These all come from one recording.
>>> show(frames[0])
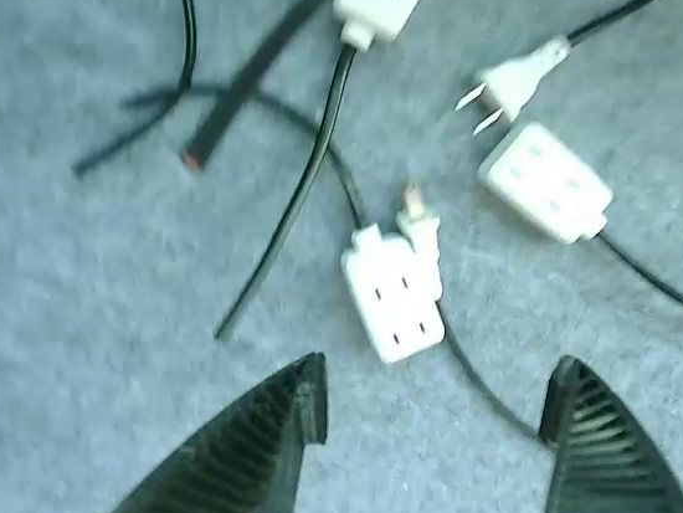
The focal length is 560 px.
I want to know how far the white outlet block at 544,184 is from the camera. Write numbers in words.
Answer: Twenty-two centimetres
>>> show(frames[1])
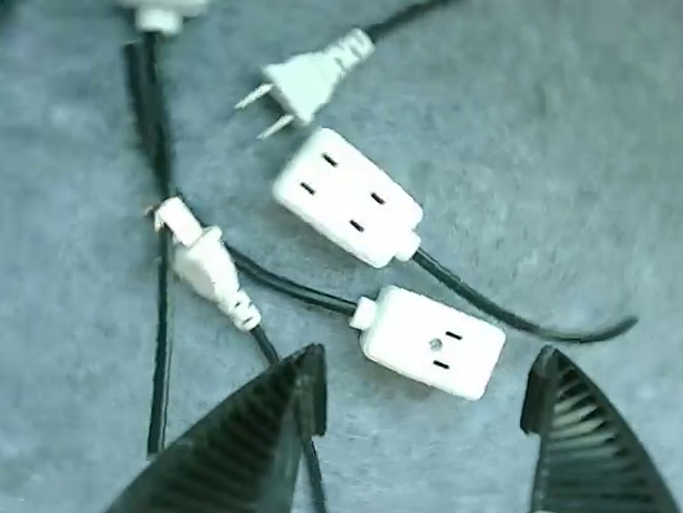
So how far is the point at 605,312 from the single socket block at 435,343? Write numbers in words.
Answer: Nine centimetres
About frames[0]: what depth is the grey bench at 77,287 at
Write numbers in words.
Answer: Twenty-four centimetres
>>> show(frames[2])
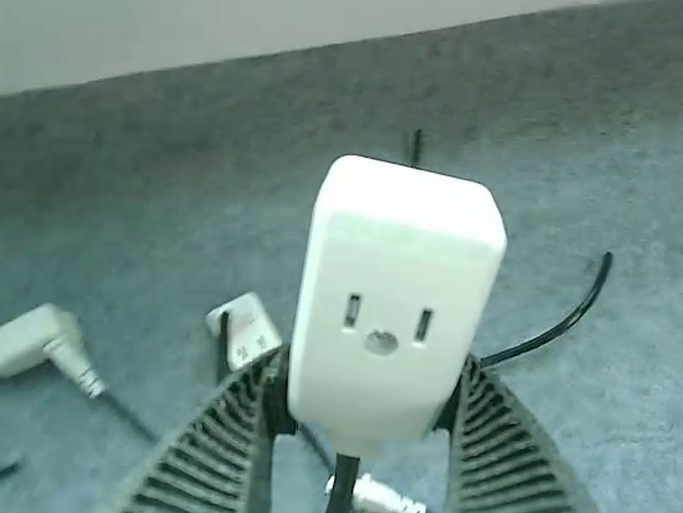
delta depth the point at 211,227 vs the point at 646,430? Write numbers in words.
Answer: Six centimetres
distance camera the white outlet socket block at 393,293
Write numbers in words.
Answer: Ten centimetres
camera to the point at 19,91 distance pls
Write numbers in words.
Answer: Thirty-nine centimetres
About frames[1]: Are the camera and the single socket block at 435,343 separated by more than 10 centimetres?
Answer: Yes
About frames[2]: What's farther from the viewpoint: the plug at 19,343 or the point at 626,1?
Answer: The point at 626,1
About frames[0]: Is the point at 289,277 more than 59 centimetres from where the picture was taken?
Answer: No
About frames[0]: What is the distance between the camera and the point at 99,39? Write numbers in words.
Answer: Twenty-two centimetres
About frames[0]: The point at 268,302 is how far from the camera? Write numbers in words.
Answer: Twenty-four centimetres
